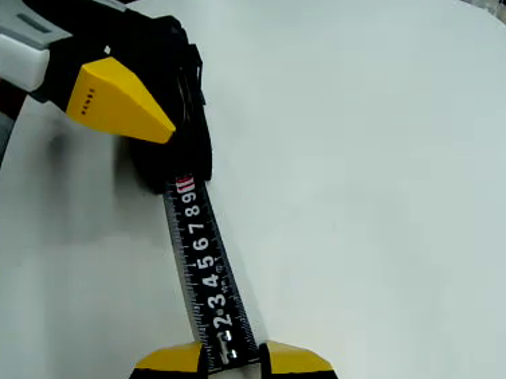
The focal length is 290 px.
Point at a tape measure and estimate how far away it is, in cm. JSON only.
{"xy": [208, 282], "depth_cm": 12.8}
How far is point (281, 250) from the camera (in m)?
0.149
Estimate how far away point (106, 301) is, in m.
0.142
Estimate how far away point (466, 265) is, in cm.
13.1
